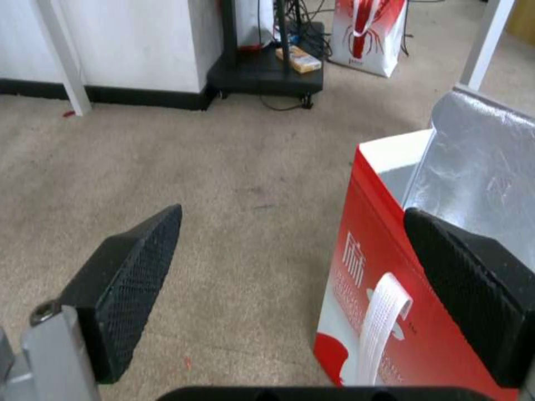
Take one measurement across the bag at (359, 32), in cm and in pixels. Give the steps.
True span ≈ 29.4 cm
Edges: (333, 29), (401, 39)
Apparent span = √((401 − 333)² + (39 − 29)²) = 69 px
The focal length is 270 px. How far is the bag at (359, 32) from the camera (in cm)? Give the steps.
Depth = focal length × true span ÷ apparent span = 270 × 29.4 ÷ 69 = 115.0 cm
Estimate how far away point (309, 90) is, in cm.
91.5
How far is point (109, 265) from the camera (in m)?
0.076
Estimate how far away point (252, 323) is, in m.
0.446
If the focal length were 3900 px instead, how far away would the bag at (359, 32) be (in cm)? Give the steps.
Depth = focal length × true span ÷ apparent span = 3900 × 29.4 ÷ 69 = 1661.7 cm
